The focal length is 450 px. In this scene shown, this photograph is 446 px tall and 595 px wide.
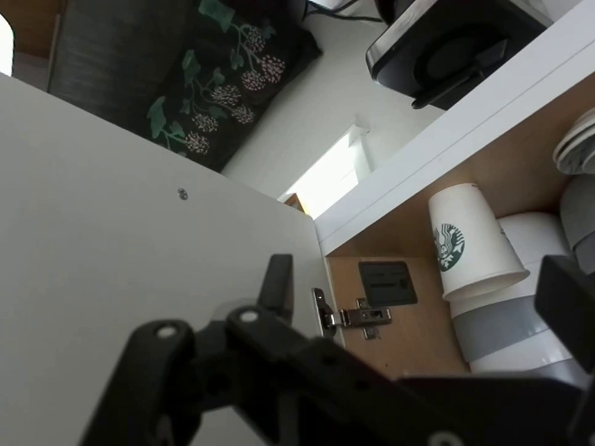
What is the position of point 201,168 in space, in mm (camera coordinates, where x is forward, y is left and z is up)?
(389, 81, 46)

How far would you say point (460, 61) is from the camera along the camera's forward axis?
574mm

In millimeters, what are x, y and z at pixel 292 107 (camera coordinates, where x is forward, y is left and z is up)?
(1303, 14, 330)

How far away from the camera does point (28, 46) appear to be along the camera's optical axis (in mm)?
1949

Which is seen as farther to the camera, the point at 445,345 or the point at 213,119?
the point at 213,119

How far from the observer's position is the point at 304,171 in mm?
1235

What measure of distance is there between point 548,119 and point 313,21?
1.00m

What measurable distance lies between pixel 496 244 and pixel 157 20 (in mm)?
1238

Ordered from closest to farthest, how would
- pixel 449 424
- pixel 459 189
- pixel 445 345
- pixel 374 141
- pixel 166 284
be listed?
pixel 449 424 < pixel 166 284 < pixel 459 189 < pixel 445 345 < pixel 374 141

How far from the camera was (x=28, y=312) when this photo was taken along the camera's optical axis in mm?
227

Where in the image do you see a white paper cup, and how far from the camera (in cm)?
[475,241], 38.5 cm

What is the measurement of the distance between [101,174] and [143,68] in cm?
130.0

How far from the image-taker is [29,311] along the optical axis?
0.23 m

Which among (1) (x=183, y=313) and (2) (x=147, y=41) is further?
(2) (x=147, y=41)

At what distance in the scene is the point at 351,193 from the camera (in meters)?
0.49

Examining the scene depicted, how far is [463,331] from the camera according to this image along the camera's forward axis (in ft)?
1.69

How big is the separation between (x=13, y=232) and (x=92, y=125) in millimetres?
98

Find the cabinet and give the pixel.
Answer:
(426, 163)

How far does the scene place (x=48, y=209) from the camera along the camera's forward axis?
0.843 feet
